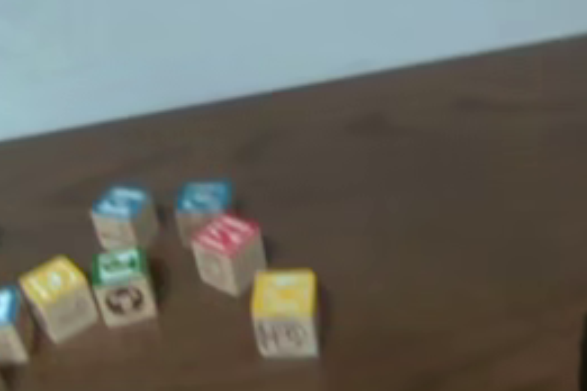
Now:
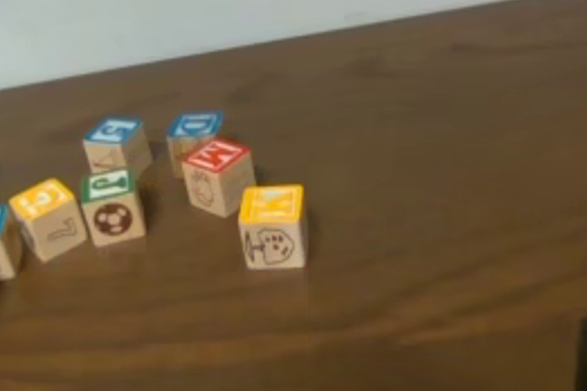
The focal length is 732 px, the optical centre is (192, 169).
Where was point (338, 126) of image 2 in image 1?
[345, 192]
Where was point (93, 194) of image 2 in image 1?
[104, 276]
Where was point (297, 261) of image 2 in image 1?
[311, 349]
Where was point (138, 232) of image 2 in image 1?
[149, 312]
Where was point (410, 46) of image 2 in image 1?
[413, 99]
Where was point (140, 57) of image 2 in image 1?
[143, 107]
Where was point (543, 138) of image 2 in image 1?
[550, 209]
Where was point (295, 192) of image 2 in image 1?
[307, 279]
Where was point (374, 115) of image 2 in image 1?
[380, 180]
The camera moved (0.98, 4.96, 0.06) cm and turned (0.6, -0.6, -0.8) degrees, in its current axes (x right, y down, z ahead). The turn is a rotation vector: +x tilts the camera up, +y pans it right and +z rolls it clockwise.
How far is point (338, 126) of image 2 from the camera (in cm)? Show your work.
Match in image 1: (345, 192)
Lens distortion: small
With the camera's turn undone = (345, 192) rotated by (-0.6, 0.6, 0.8) degrees = (353, 202)
Shift in y = 202 − 126 = 76 px
Pixels from centre = 202 − 169 = 33 px
Depth = (focal length × move down − pixels from centre × move ahead) ÷ shift = (732 × 4.96 − 33 × 0.06) ÷ 76 = (3630.72 − 1.98) ÷ 76 = 3628.74 ÷ 76 = 47.7 cm
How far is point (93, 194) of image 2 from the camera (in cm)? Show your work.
Match in image 1: (104, 276)
Lens distortion: small
With the camera's turn undone = (104, 276) rotated by (-0.6, 0.6, 0.8) degrees = (110, 283)
Shift in y = 283 − 194 = 89 px
Pixels from centre = 283 − 169 = 114 px
Depth = (focal length × move down − pixels from centre × move ahead) ÷ shift = (732 × 4.96 − 114 × 0.06) ÷ 89 = (3630.72 − 6.84) ÷ 89 = 3623.88 ÷ 89 = 40.7 cm
